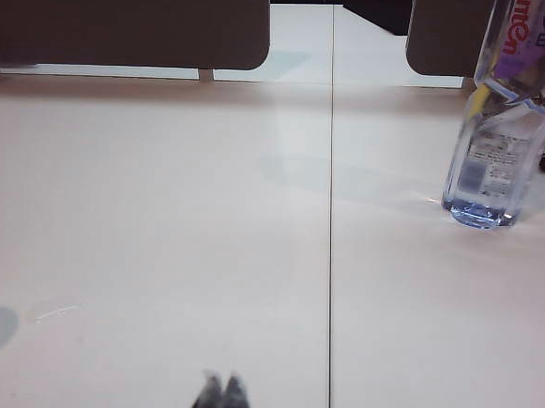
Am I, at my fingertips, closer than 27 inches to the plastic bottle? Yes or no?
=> yes
